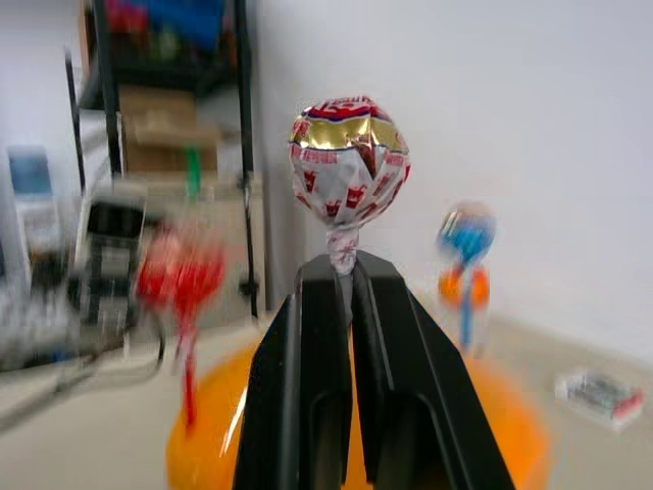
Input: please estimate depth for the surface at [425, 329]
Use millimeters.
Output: 67 millimeters.
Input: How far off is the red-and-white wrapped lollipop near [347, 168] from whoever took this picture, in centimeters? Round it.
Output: 8 centimeters.
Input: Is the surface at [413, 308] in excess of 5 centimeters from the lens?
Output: Yes.
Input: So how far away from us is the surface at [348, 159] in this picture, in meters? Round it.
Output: 0.08 meters.
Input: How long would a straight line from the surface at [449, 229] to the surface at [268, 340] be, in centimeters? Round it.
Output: 49 centimeters.
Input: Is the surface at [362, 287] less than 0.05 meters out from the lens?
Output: No.
